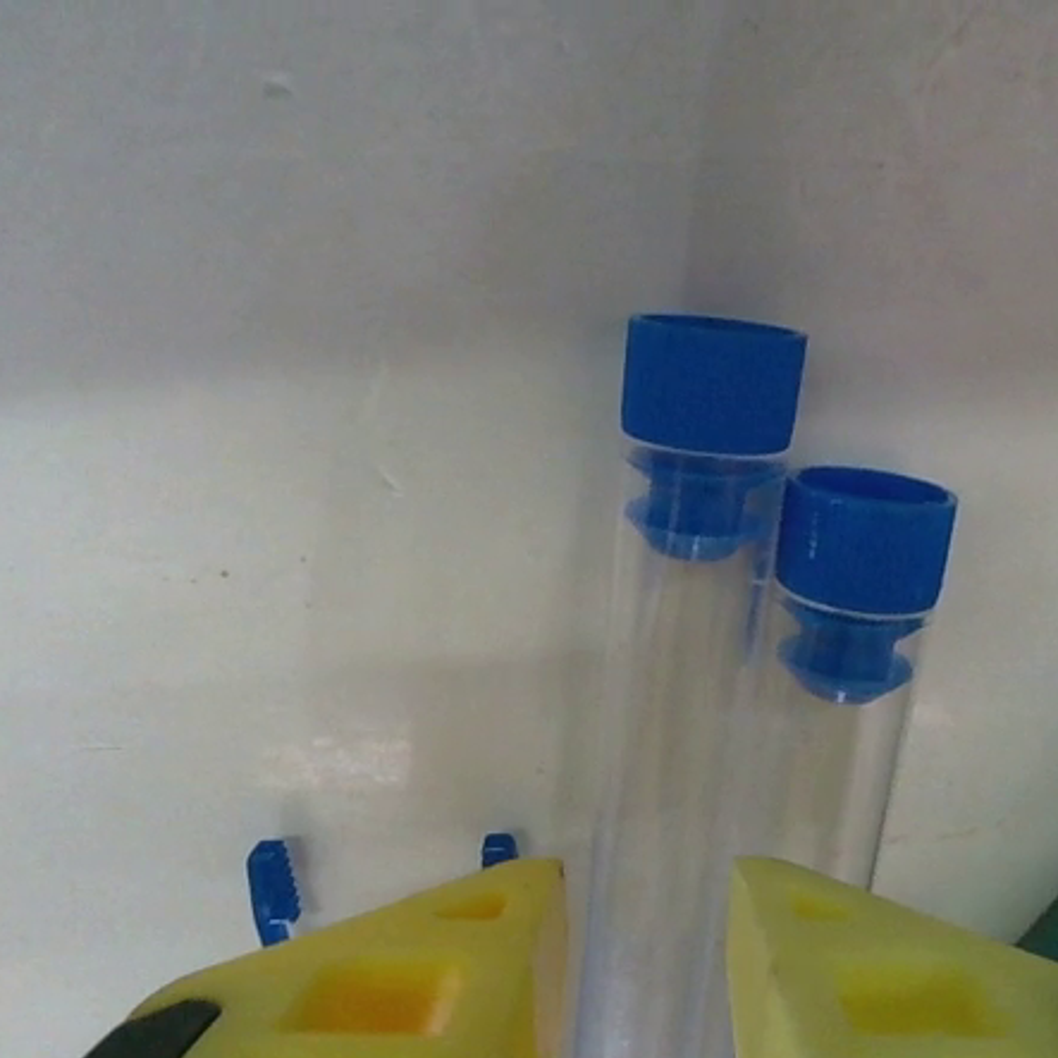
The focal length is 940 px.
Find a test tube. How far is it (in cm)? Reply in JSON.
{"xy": [863, 550], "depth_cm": 8.3}
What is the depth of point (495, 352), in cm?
8.9
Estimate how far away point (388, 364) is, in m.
0.09
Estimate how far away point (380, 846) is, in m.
0.10
